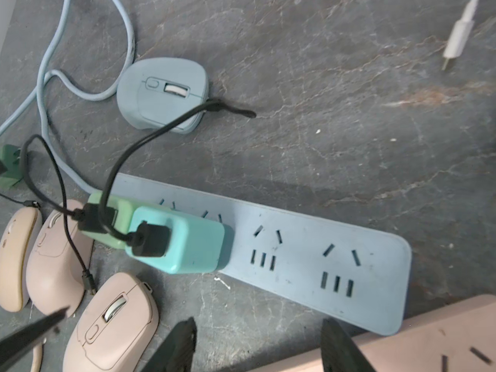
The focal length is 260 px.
[INFO] the pale blue wireless mouse @ <163, 86> offset from the fingertips along pointing direction (inches): 6.3
[INFO] offset from gripper axis to the pale blue wireless mouse @ <163, 86> (inches; count right and up as positive): [-3.1, 2.4]
